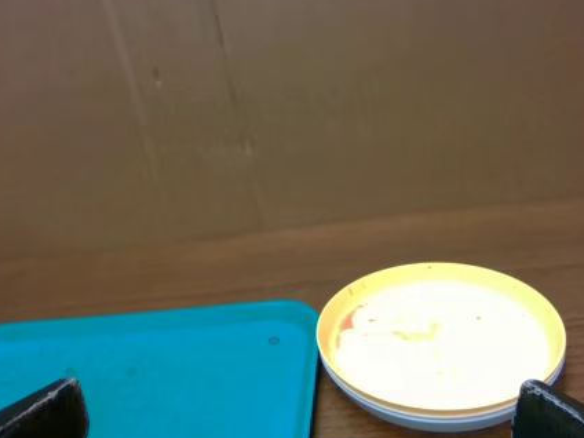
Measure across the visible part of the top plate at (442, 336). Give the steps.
Real size: about 17.9 cm
Edges: (318, 347), (566, 347)
Size in the image = 566 - 318 = 248 px
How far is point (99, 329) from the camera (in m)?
0.481
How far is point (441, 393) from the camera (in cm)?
31.3
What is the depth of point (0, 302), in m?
0.610
